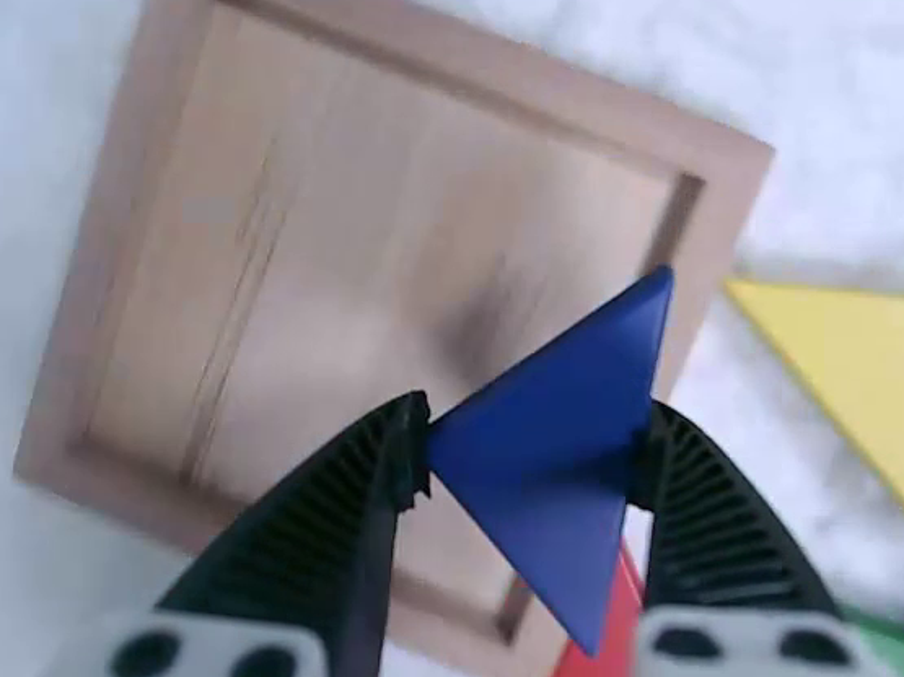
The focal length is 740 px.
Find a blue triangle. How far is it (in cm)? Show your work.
Location: (533, 454)
Edges: (439, 419), (630, 461)
Apparent size = √((630 - 439)² + (461 - 419)²) = 196 px
Real size ≈ 3.0 cm
Distance = focal length × real size / apparent size = 740 × 3.0 / 196 = 11.3 cm
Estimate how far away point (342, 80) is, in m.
0.144
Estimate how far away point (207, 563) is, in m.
0.089
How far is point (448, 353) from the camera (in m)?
0.154
